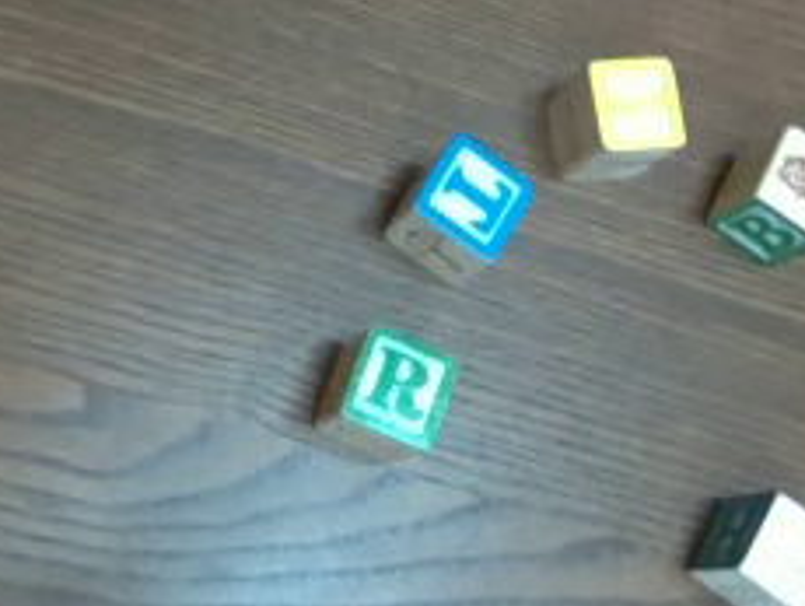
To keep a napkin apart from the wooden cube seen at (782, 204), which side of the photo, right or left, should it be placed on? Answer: left
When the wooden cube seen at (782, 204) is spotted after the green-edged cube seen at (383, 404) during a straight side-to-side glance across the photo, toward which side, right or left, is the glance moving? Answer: right
